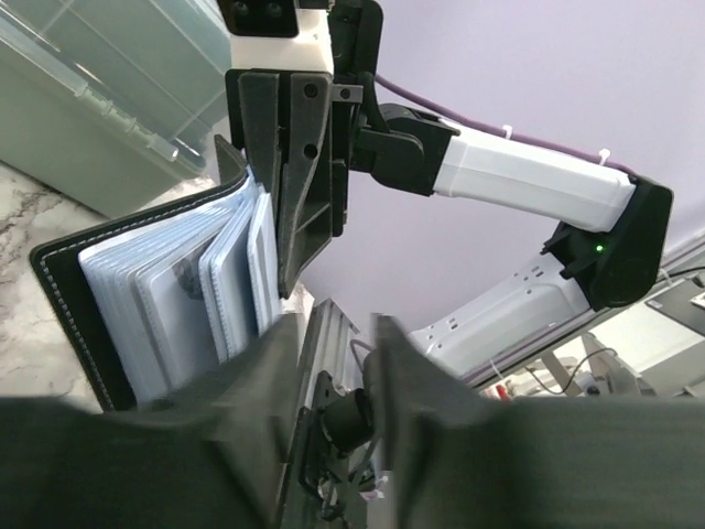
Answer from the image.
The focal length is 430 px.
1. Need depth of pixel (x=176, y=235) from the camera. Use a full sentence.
From the viewpoint of this photo, pixel (x=176, y=235) is 15.3 cm away.
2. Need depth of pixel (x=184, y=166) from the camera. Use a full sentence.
From the viewpoint of this photo, pixel (x=184, y=166) is 38.7 cm away.
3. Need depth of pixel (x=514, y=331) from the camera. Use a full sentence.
From the viewpoint of this photo, pixel (x=514, y=331) is 45.0 cm away.
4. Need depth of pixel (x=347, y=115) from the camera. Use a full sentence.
From the viewpoint of this photo, pixel (x=347, y=115) is 26.5 cm away.
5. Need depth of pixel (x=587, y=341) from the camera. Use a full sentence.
From the viewpoint of this photo, pixel (x=587, y=341) is 89.9 cm away.
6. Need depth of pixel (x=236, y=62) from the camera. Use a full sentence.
From the viewpoint of this photo, pixel (x=236, y=62) is 23.1 cm away.
